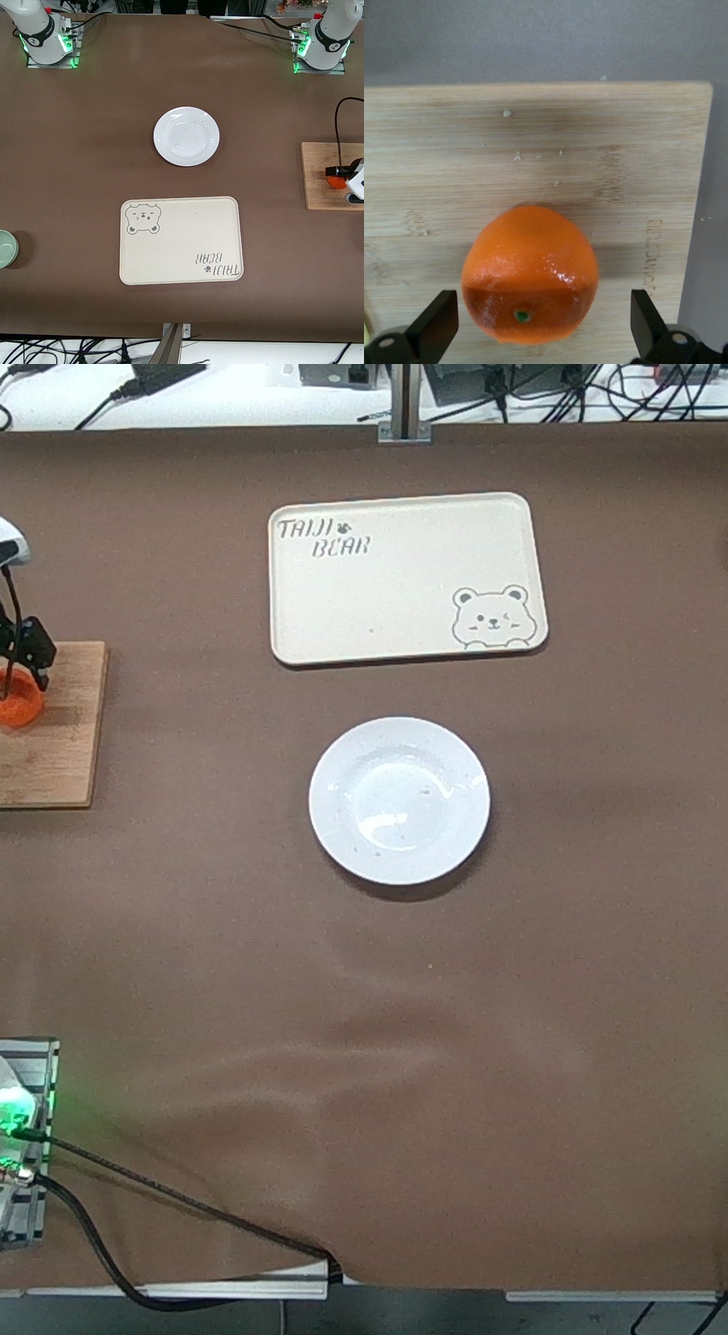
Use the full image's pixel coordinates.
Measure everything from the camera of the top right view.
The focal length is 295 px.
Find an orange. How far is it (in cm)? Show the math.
Pixel: (529, 274)
Edge pixels: (493, 338), (567, 219)
Size in the image = √((567 − 493)² + (338 − 219)²) = 140 px
Physical size ≈ 7.1 cm
Distance from the camera = focal length × physical size / size in the image = 295 × 7.1 / 140 = 15.0 cm
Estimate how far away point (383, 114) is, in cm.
16.0
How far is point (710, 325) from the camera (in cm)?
24.1
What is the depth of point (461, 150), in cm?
16.8
